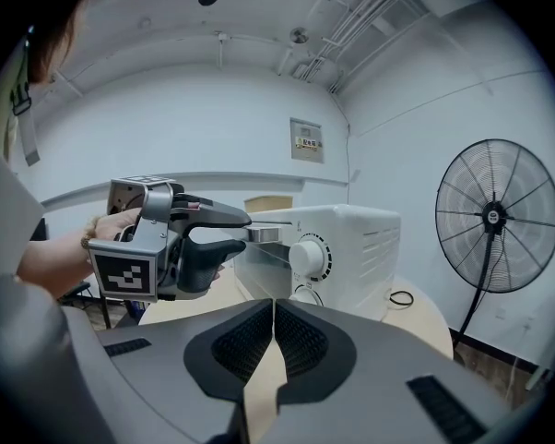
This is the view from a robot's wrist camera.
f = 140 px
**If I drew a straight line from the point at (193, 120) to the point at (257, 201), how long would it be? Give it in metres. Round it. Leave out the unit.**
1.5

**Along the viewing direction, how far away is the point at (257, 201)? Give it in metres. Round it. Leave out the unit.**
0.4

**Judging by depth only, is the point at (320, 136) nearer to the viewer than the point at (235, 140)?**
No.

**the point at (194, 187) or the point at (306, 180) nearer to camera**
point at (194, 187)

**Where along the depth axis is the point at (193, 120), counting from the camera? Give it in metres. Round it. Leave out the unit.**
1.2

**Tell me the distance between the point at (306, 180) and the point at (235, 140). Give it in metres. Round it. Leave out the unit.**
0.9

